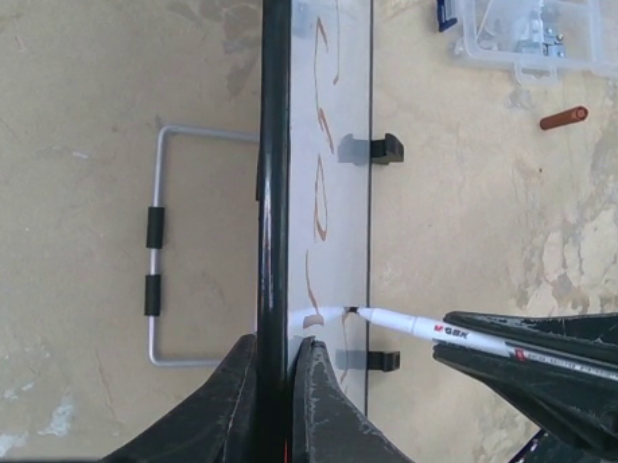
Measured from the camera, the closer of the point at (570, 372) and the point at (24, 26) is the point at (570, 372).
The point at (509, 105) is at a depth of 49.1 centimetres.
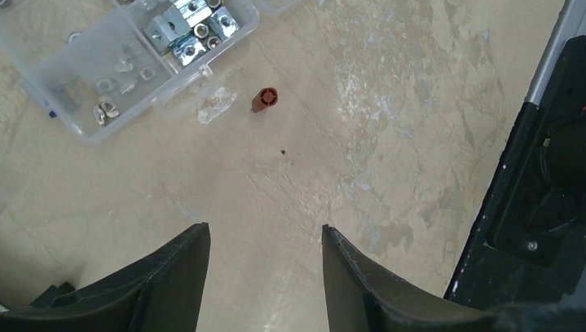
Measured from the camera, the closer of the point at (237, 51) and the point at (433, 254) is the point at (237, 51).
The point at (249, 86) is at a depth of 25.8 centimetres.
